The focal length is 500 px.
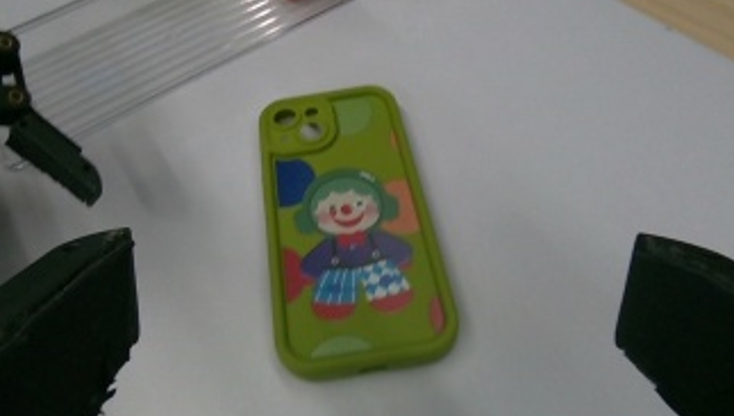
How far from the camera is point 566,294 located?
21.9 cm

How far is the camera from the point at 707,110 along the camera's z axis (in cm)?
27.2

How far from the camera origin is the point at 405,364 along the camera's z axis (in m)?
0.201

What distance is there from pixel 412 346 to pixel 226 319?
83 mm

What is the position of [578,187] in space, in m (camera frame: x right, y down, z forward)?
(0.102, -0.010, 0.248)

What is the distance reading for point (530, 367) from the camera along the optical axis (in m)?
0.202

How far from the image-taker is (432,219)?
241 millimetres

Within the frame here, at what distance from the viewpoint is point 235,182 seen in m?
0.258

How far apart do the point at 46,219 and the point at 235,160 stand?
4.17 inches

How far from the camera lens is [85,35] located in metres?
0.334

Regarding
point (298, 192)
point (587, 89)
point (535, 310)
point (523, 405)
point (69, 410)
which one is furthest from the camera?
point (587, 89)

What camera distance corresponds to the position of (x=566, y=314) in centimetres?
21.4

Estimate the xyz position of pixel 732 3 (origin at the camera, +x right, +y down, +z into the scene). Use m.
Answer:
(0.246, -0.138, 0.352)

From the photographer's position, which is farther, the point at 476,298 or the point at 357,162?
the point at 357,162

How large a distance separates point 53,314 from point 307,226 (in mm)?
169

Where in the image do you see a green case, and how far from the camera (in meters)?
[355,233], 0.226 meters

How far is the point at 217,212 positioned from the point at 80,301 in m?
0.185
